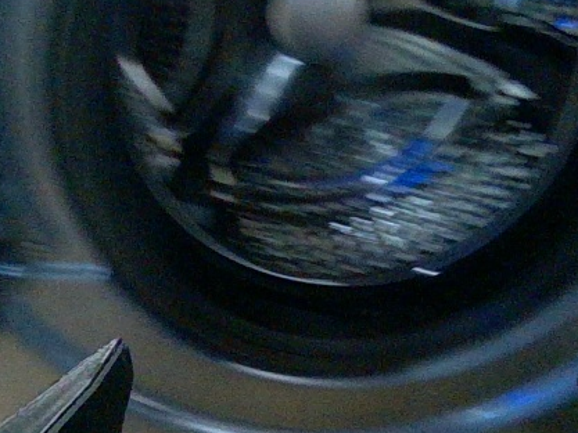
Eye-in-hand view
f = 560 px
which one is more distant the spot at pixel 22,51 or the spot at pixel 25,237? spot at pixel 25,237
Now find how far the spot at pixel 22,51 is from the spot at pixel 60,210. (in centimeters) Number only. 9.2
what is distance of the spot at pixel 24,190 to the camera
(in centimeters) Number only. 31.9
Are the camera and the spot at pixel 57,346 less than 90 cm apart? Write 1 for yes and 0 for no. 1
